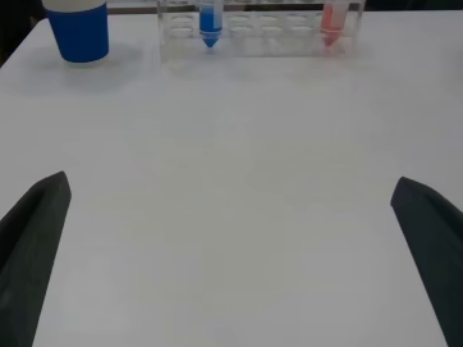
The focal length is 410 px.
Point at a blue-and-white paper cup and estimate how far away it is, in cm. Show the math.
Pixel: (83, 21)
Edges: (50, 20), (106, 18)
Span in pixels = sqrt((106 - 50)^2 + (20 - 18)^2) = 56 px
Actual span ≈ 6.2 cm
Depth = focal length * actual span / span in pixels = 410 * 6.2 / 56 = 45.4 cm
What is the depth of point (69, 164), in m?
0.361
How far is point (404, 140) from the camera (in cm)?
38.0
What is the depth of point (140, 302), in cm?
25.8
